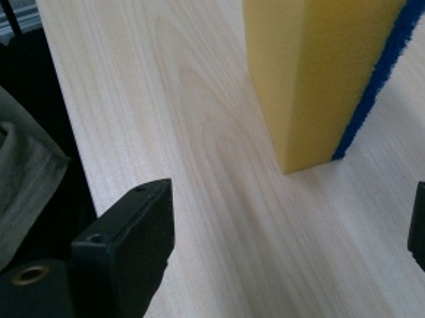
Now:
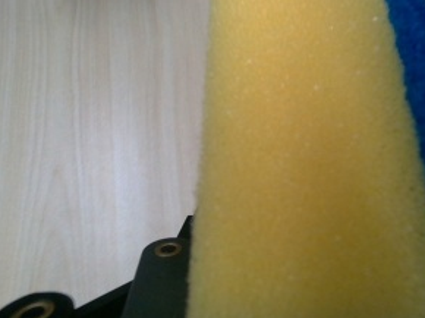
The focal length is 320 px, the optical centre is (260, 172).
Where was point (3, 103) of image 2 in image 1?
out of view
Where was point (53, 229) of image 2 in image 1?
[157, 16]
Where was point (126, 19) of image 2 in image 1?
out of view
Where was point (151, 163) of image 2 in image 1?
out of view
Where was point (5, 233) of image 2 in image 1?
[112, 29]
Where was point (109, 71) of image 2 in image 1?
out of view
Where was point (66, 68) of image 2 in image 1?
out of view
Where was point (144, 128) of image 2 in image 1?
out of view
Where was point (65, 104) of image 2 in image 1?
out of view
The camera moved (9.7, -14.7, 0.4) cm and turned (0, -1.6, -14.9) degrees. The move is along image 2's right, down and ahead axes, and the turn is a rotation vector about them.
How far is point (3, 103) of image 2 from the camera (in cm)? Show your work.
In image 1: out of view, so can't triangulate
Depth ≈ 22.7 cm
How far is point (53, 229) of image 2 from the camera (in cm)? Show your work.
In image 1: (157, 16)
Lens distortion: small
Corrected for the turn = (157, 16) rotated by (0, 1.6, 14.9) degrees = (210, -3)
Disparity in y = -3 − 229 = -232 px
Pixels from centre = -3 − 172 = -175 px
Depth = (focal length × move down − pixels from centre × move ahead) / disparity = (320 × (-14.7) − (-175) × 0.4) / (-232) = (-4704 − (-70)) / (-232) = -4634 / (-232) = 20.0 cm
